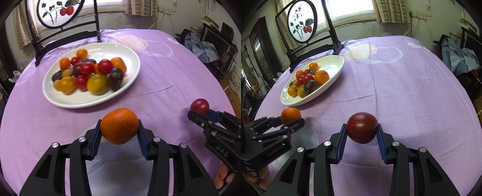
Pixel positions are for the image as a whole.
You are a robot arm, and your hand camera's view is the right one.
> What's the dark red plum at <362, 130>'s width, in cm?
3.7 cm
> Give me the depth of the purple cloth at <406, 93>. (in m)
0.177 m
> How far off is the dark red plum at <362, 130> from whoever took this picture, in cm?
9.7 cm
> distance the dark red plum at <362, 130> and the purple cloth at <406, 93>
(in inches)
5.2 in
